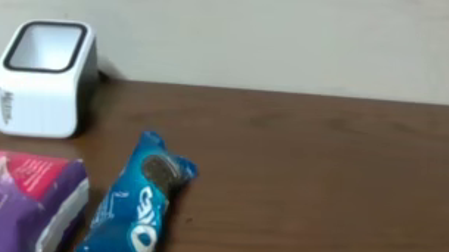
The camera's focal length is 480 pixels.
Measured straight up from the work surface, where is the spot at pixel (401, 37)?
about 3.1 inches
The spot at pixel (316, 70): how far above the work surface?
about 1.2 inches
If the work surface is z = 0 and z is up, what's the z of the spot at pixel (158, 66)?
about 0.8 inches
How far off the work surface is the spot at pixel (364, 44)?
about 2.7 inches
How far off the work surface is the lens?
about 9.6 inches
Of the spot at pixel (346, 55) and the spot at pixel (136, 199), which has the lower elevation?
the spot at pixel (136, 199)
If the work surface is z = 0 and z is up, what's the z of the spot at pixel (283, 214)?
about 0.0 inches
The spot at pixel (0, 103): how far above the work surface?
about 1.4 inches
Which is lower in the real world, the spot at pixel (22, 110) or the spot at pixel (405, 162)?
the spot at pixel (405, 162)
